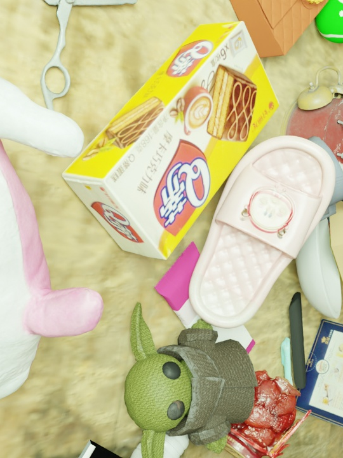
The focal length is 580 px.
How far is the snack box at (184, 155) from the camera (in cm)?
57.4
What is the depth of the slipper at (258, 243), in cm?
61.1
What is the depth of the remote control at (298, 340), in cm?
83.8
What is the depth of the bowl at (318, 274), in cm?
80.2
